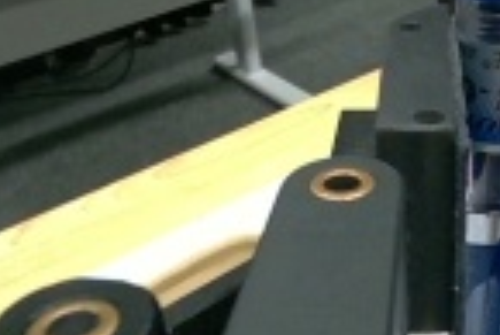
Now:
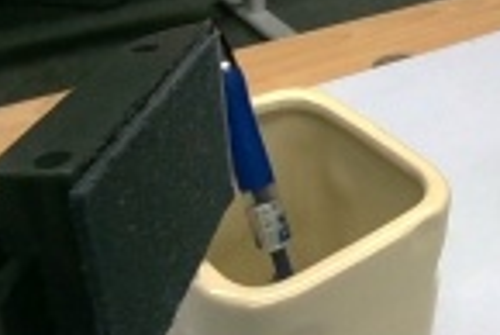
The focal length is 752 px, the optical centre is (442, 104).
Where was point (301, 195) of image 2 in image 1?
hidden
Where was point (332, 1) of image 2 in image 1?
[328, 49]
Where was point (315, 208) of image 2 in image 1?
out of view
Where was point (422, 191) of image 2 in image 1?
hidden
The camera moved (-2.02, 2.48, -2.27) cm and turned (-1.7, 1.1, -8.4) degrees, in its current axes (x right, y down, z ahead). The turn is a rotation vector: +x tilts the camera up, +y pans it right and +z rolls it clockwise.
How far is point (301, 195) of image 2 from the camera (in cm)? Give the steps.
In image 1: hidden, so can't triangulate
Depth by eye ≈ 27.1 cm
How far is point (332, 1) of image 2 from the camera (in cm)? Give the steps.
In image 1: (328, 49)
Lens distortion: small
Without the rotation = (328, 49) rotated by (1.7, -1.1, 8.4) degrees = (324, 9)
Disparity in x = 324 - 332 = -8 px, too small to triangulate
Depth by eye ≈ 214.0 cm
